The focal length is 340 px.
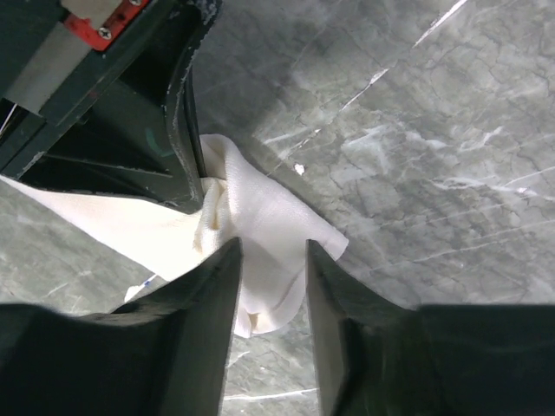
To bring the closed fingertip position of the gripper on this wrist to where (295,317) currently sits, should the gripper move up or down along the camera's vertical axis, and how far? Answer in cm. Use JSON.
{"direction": "down", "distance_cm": 4.9}

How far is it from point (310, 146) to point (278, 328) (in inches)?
4.12

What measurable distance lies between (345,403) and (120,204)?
0.162m

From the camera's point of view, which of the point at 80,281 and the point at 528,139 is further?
the point at 80,281

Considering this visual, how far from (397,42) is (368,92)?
0.92 inches

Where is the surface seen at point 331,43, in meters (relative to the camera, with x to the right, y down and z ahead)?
(0.022, -0.073, 0.153)

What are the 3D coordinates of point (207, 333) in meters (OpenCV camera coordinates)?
(-0.020, 0.034, 0.091)

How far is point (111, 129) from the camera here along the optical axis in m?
0.119

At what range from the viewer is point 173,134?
0.368 feet

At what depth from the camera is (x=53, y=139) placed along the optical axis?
0.100 m

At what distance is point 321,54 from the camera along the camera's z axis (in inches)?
6.13

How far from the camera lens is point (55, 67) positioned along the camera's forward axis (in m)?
0.070

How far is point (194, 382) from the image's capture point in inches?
3.11

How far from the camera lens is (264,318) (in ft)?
0.635

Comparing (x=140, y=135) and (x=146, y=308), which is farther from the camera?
(x=140, y=135)

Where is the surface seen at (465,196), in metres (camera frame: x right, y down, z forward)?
(0.088, -0.005, 0.164)

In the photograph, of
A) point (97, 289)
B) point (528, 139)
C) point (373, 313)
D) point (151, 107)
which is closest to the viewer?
point (373, 313)

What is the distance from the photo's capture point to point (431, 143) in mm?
159

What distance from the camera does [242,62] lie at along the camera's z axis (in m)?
0.163

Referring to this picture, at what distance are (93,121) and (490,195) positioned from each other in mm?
172

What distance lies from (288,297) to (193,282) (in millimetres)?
104

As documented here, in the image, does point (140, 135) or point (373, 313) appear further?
point (140, 135)

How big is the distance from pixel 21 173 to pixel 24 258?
156mm

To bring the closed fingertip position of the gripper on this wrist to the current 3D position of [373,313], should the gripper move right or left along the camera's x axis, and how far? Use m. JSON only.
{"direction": "right", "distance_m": 0.024}

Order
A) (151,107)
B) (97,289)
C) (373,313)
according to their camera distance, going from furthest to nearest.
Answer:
(97,289)
(151,107)
(373,313)

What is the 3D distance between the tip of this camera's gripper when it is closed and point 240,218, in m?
0.028

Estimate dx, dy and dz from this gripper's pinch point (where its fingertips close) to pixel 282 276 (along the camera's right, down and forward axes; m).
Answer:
(0.004, 0.019, 0.035)
